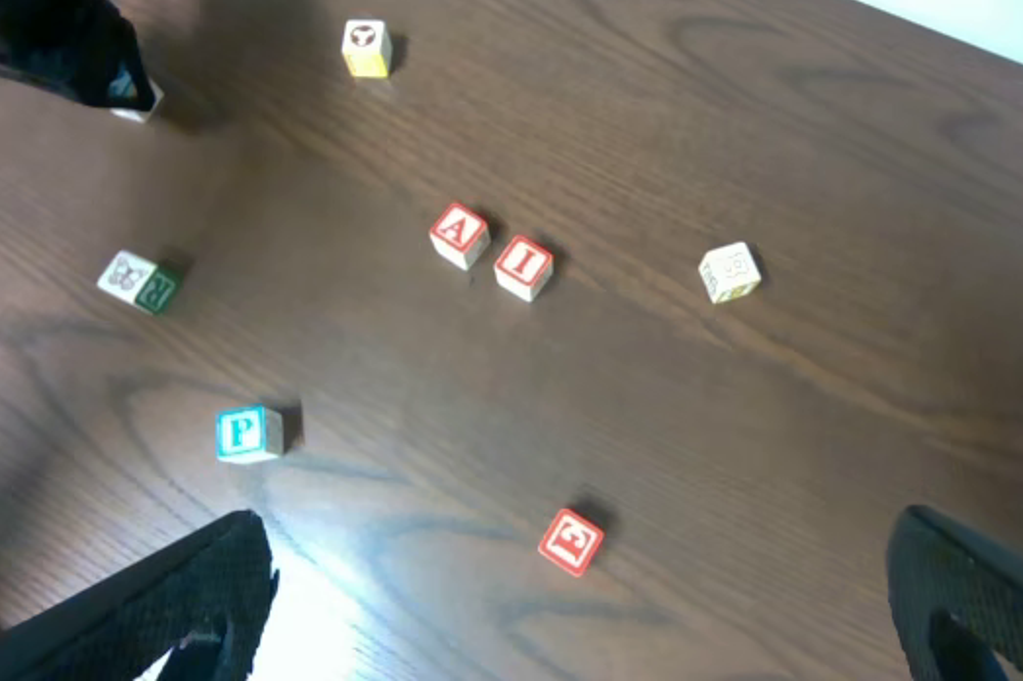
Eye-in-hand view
Q: Which side of the yellow-sided block at pixel (368, 44), right or left, should a spoon go if it must sit between the yellow-sided block at pixel (368, 44) and the red-bordered block at pixel (568, 546) in the picture?
A: right
Q: If someone pokes the right side of the red-bordered block at pixel (568, 546) from the camera's perspective, does it slide farther or closer with respect to the yellow-sided block at pixel (368, 44)?
A: closer
